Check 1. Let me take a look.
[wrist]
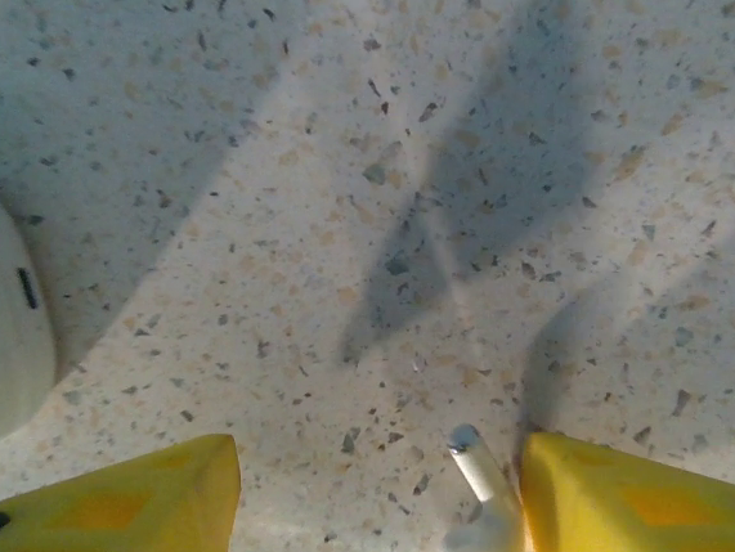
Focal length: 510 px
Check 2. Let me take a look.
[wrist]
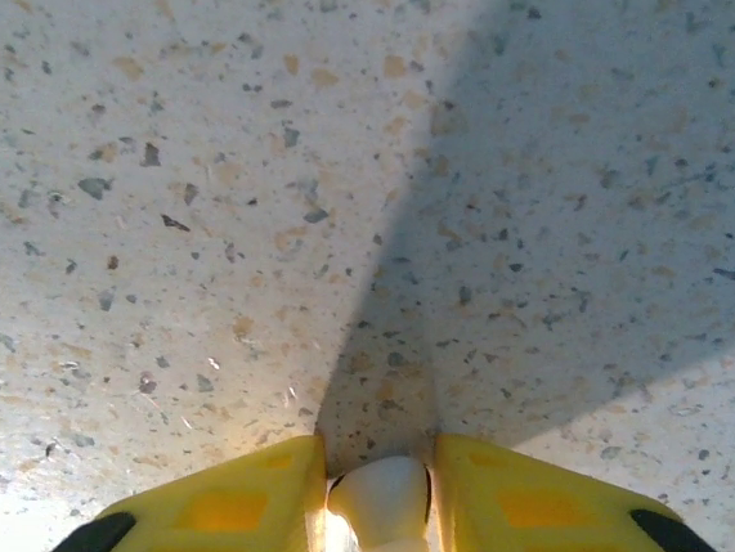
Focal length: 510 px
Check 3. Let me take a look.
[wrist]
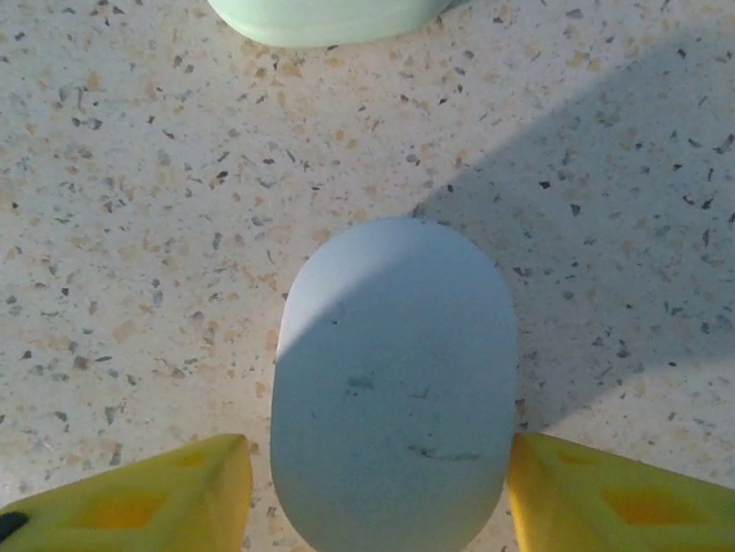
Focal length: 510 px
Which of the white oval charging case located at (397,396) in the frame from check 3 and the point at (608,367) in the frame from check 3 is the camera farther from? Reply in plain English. Out of the white oval charging case located at (397,396) in the frame from check 3 and the point at (608,367) in the frame from check 3, the one further from the camera is the point at (608,367) in the frame from check 3.
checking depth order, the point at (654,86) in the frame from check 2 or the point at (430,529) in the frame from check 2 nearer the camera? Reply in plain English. Of the point at (654,86) in the frame from check 2 and the point at (430,529) in the frame from check 2, the camera is closer to the point at (654,86) in the frame from check 2.
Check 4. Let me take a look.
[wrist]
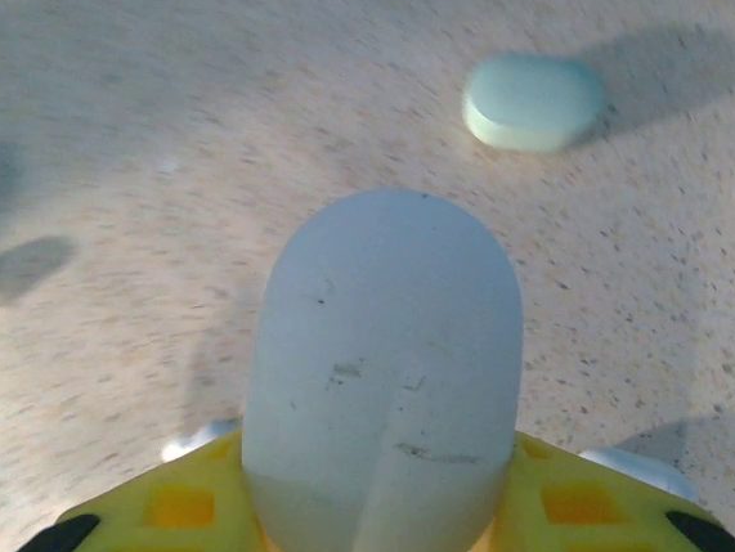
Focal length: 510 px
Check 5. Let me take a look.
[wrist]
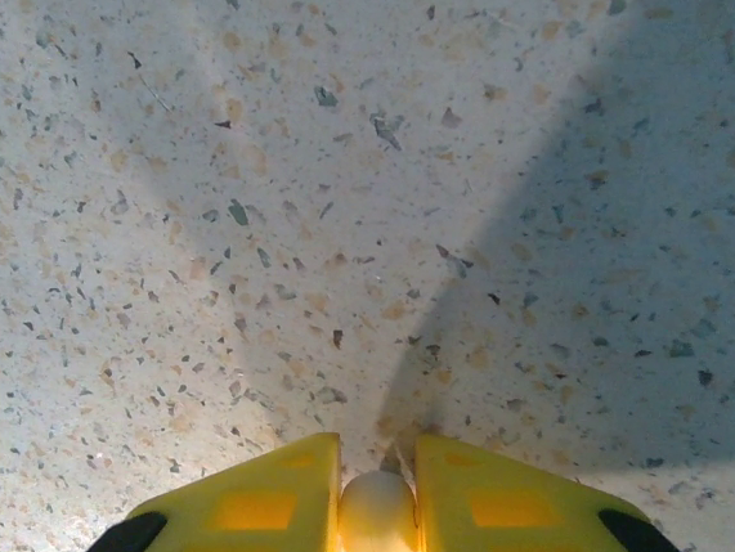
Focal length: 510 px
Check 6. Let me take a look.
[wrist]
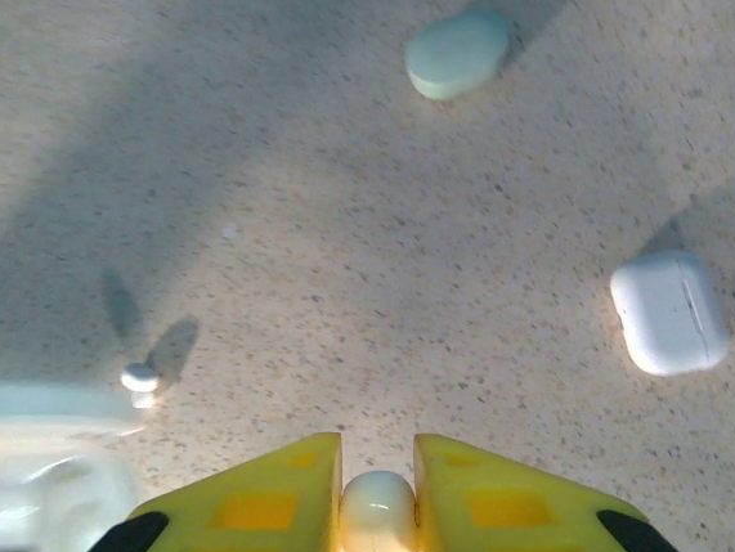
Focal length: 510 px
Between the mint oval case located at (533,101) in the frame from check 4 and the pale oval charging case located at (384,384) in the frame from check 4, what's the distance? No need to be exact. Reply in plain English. Between the mint oval case located at (533,101) in the frame from check 4 and the pale oval charging case located at (384,384) in the frame from check 4, the distance is 189 millimetres.
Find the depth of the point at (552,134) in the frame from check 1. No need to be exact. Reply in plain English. The point at (552,134) in the frame from check 1 sits 86 millimetres from the camera.
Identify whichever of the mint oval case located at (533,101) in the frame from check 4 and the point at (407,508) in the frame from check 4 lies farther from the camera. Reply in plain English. Between the mint oval case located at (533,101) in the frame from check 4 and the point at (407,508) in the frame from check 4, the one lying at greater depth is the mint oval case located at (533,101) in the frame from check 4.
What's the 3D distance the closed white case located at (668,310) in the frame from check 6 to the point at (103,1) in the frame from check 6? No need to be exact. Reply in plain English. In the real scene, the closed white case located at (668,310) in the frame from check 6 and the point at (103,1) in the frame from check 6 are separated by 432 millimetres, point to point.
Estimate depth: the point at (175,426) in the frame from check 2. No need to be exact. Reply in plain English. The picture puts the point at (175,426) in the frame from check 2 at a depth of 90 millimetres.
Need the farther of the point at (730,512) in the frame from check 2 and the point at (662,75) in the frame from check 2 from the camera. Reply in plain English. Of the point at (730,512) in the frame from check 2 and the point at (662,75) in the frame from check 2, the camera is farther from the point at (730,512) in the frame from check 2.
